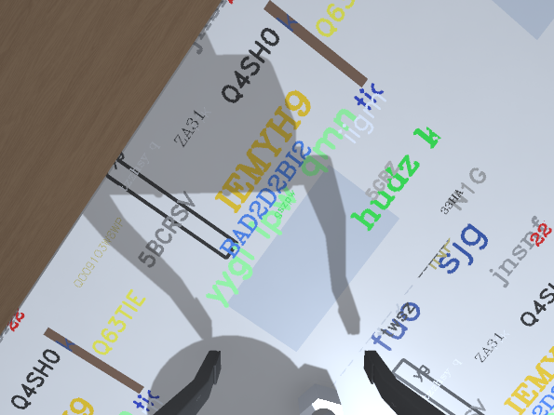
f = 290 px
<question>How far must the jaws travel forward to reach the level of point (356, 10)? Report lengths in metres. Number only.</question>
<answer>0.015</answer>
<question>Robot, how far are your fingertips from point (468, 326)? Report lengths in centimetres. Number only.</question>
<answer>11.5</answer>
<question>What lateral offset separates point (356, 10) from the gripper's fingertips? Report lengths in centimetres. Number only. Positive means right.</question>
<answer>3.5</answer>
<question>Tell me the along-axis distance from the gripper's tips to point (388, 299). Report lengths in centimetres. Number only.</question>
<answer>1.4</answer>
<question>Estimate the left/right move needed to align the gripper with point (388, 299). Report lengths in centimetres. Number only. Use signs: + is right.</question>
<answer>6.1</answer>
